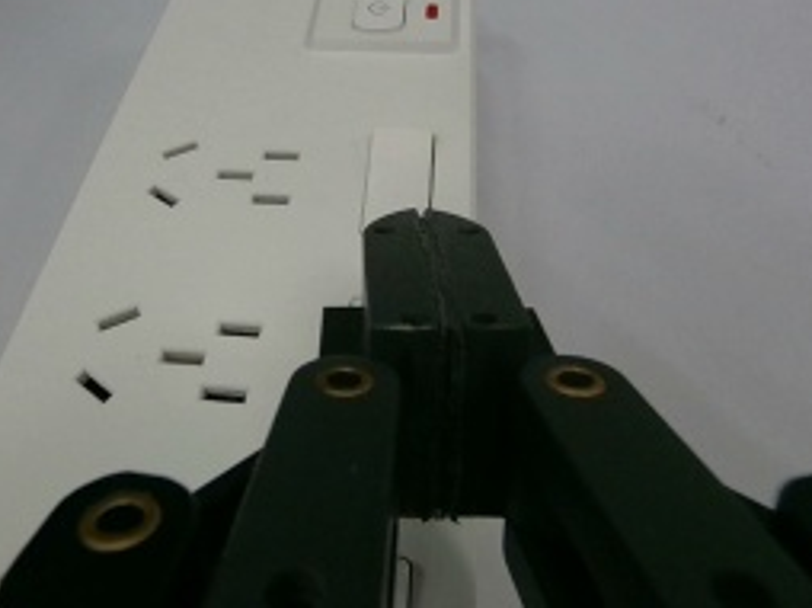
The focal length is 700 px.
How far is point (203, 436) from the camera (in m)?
0.113
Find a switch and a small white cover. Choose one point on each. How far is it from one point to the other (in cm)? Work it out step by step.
Switch: at (382, 17), depth ≈ 17.8 cm
Small white cover: at (398, 171), depth ≈ 14.7 cm
Offset in the image plane ≈ 4.2 cm
Depth offset = 17.8 − 14.7 = 3.1 cm
Straight-line distance = √(offset in the image plane² + depth offset²) = √(4.2² + 3.1²) = 5.2 cm
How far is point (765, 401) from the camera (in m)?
0.136
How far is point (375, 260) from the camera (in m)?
0.090
